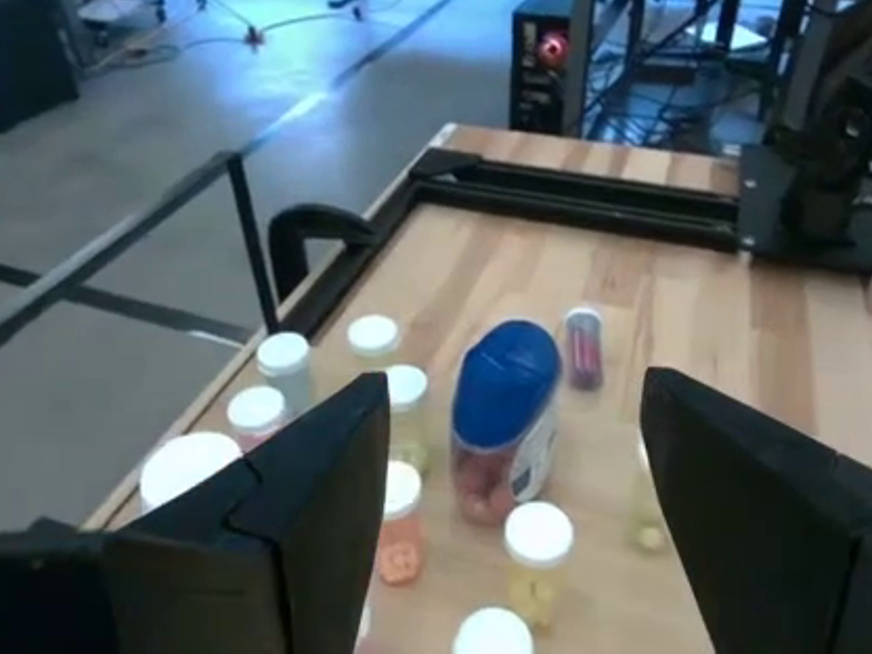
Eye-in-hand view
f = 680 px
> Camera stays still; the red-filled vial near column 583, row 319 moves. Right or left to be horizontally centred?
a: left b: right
a
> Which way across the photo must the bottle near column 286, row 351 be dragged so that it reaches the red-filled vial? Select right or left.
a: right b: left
a
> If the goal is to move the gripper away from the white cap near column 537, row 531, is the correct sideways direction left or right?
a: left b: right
a
